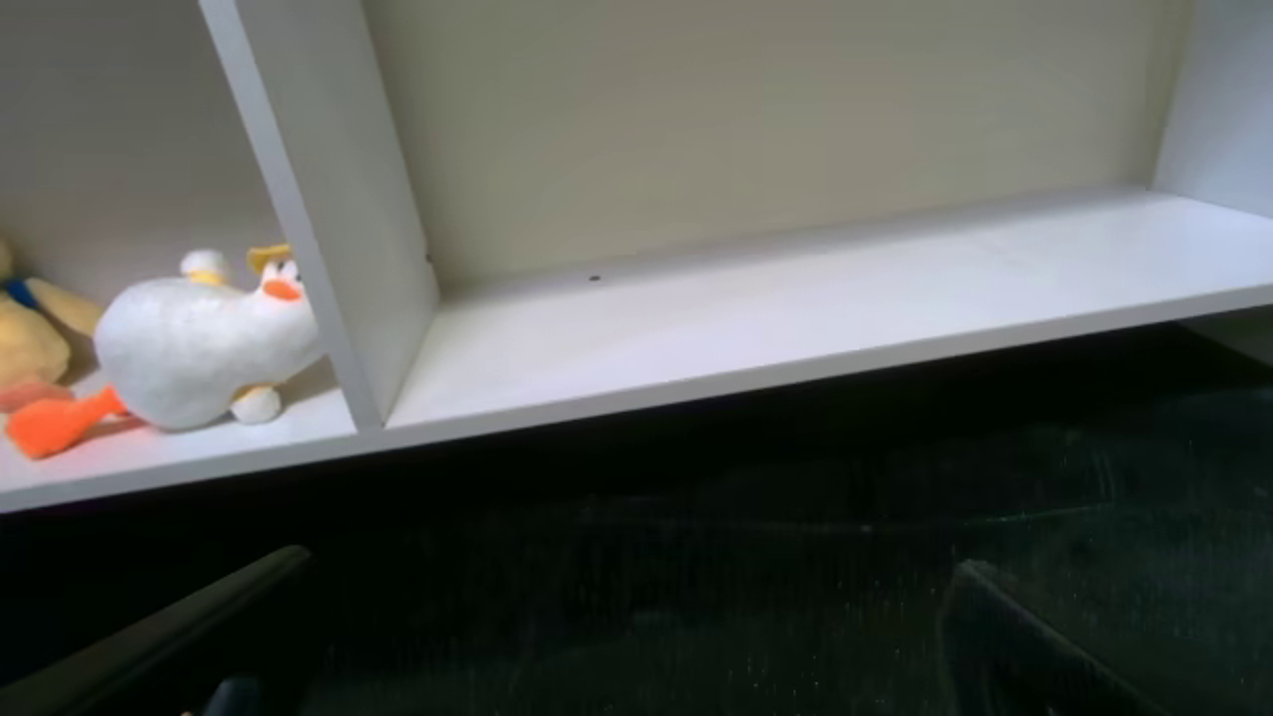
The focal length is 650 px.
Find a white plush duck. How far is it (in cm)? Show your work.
Location: (201, 341)
Edge pixels: (146, 283), (169, 429)
Size in pixels = sqrt((169 - 146)^2 + (429 - 283)^2) = 148 px
Physical size ≈ 7.0 cm
Distance = focal length * physical size / size in pixels = 650 * 7.0 / 148 = 30.7 cm
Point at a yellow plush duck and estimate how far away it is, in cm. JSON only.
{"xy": [32, 345], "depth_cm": 36.7}
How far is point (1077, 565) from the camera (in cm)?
27.8
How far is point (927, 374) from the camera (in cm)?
41.2
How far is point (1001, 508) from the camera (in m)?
0.313
